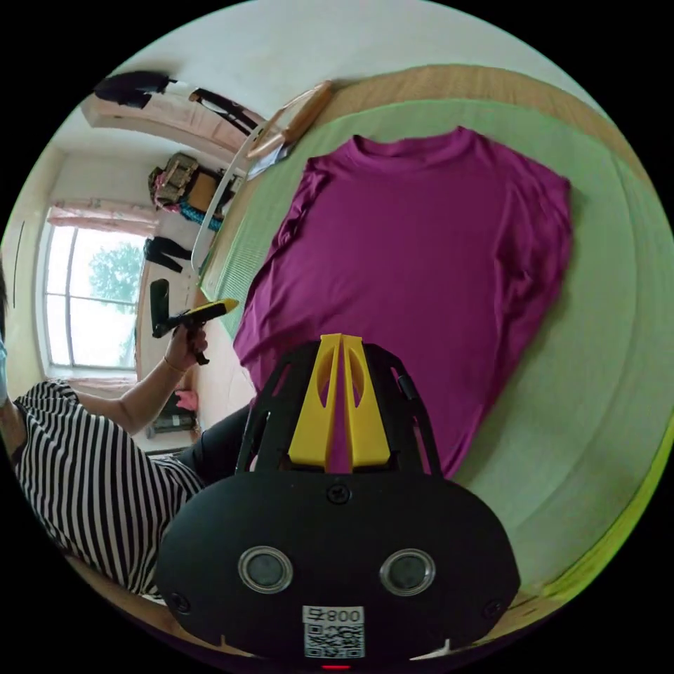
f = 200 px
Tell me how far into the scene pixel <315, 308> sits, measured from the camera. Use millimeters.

It's 360 mm away.

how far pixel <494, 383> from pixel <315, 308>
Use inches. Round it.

Roughly 12 in in a straight line.

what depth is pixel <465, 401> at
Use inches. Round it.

Depth: 8 in.

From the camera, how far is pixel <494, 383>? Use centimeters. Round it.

Roughly 18 cm.

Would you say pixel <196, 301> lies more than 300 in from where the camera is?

nope

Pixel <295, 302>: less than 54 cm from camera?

yep

